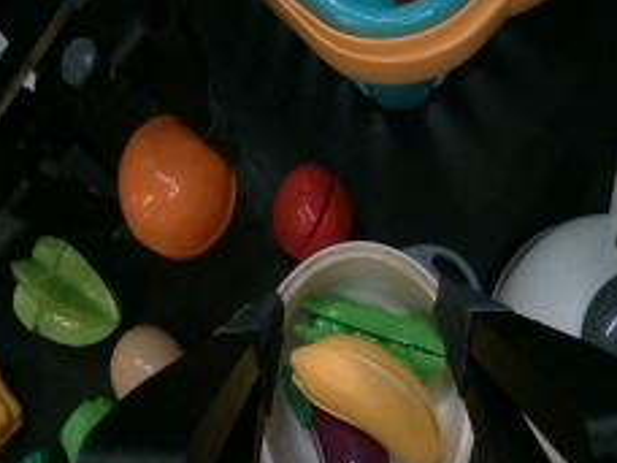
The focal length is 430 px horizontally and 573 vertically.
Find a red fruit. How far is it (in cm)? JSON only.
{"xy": [312, 209], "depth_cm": 25.7}
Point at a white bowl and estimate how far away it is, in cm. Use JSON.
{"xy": [369, 272], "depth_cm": 24.4}
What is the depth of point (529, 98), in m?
0.272
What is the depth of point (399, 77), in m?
0.166
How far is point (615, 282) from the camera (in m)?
0.196
